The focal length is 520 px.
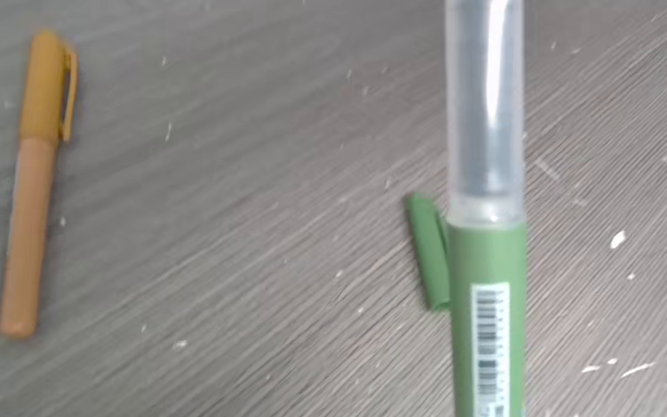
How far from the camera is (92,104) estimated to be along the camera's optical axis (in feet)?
0.95

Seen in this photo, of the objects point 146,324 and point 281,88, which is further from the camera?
point 281,88

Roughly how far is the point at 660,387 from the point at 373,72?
22.9 centimetres

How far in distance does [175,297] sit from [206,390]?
0.132ft

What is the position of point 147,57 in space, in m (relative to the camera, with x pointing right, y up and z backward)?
(-0.087, 0.070, -0.309)

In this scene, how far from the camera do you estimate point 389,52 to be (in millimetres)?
329

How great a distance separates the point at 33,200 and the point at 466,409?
222 mm

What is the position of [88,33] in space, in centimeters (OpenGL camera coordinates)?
(-11.3, 7.9, -31.3)

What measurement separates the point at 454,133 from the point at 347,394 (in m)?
0.17

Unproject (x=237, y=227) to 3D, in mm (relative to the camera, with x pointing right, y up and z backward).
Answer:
(-40, -9, -260)

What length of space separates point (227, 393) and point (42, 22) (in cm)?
20.0

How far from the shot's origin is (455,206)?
0.07 metres

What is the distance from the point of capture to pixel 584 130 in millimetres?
310

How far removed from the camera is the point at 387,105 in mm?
307

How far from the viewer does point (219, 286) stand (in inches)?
9.63

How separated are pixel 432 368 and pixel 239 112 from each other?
0.16 metres

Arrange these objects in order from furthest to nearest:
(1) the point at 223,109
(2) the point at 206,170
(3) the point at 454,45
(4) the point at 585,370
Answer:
(1) the point at 223,109, (2) the point at 206,170, (4) the point at 585,370, (3) the point at 454,45

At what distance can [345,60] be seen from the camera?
12.66 inches

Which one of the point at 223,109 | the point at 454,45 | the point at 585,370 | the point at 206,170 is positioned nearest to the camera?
the point at 454,45

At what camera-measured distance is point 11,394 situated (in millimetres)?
221

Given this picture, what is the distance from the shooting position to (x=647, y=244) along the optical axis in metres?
0.27

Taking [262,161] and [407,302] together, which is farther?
[262,161]
